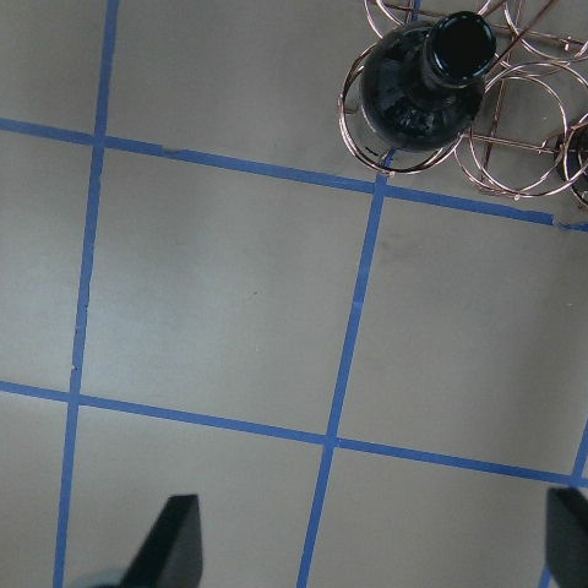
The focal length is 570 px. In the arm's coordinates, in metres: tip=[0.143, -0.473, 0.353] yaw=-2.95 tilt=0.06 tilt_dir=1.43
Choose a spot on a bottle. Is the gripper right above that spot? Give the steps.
Bottle: at (407, 72)
Going straight down, the gripper lands at: (349, 301)
Offset right in the picture ~ 0.029 m
Offset up in the picture ~ 0.151 m
Picture right, in the arm's axes = (cos(yaw), sin(yaw)) = (cos(-2.95), sin(-2.95)) = (-0.982, -0.190)
Picture up, in the arm's axes = (-sin(yaw), cos(yaw)) = (0.190, -0.982)
Move = offset right * picture right + offset up * picture up = 0.029 * (-0.982, -0.190) + 0.151 * (0.190, -0.982) = (0.000, -0.154) m
New position = tip + move = (0.143, -0.473) + (0.000, -0.154) = (0.143, -0.627) m
Length of the move = sqrt(0.000**2 + (-0.154)**2) = 0.154 m
Lined up (within 0.02 m)? 0.154 >= 0.02, so no
